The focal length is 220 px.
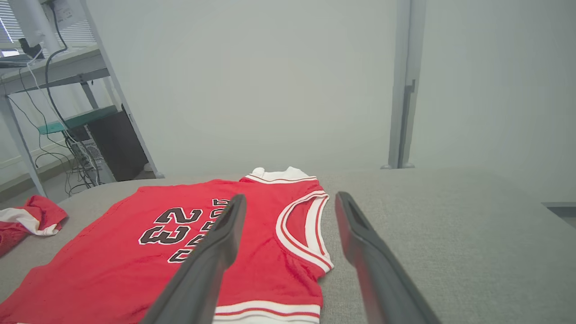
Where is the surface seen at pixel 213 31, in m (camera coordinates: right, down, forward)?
(-0.233, -0.468, 0.682)

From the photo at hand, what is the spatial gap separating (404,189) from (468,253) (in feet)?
0.498

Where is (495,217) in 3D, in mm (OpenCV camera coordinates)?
(296, 51, 306)

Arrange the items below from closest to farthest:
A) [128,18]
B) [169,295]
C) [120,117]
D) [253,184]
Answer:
[169,295], [253,184], [128,18], [120,117]

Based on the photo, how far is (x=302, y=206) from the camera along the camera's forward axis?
1.221 ft

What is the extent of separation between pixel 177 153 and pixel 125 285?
758 millimetres

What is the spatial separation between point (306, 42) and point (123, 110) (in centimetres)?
159.8

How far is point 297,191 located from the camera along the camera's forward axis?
1.366 ft

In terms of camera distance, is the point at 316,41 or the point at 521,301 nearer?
the point at 521,301

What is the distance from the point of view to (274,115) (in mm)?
773

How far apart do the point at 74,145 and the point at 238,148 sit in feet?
4.365

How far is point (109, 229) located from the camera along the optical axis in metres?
0.385

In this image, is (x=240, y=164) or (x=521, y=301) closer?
(x=521, y=301)

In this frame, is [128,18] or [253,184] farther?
[128,18]

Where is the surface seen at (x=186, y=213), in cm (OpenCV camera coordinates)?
(-18.3, 5.7, 40.0)

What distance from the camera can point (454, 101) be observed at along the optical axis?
2.100 ft

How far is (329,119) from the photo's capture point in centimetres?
73.9

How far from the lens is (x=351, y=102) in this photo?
2.302 ft

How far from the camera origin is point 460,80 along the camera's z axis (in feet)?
2.006

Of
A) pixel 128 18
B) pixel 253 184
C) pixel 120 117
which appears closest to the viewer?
pixel 253 184

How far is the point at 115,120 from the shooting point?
1.568 metres

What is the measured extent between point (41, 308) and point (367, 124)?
81.7 cm

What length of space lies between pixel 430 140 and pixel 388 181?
0.413 meters
